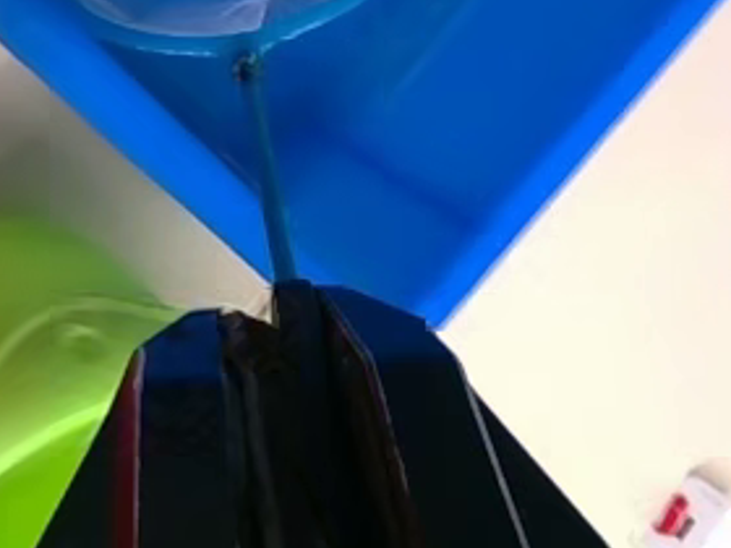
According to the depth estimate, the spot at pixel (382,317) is 8.5 cm from the camera.
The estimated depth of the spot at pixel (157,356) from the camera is 7.7 cm.
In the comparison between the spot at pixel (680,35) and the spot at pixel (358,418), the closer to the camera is the spot at pixel (358,418).
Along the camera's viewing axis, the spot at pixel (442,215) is 22.7 cm out.
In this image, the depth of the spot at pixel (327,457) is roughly 7.4 cm.
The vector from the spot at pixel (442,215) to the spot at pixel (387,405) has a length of 15.8 cm.
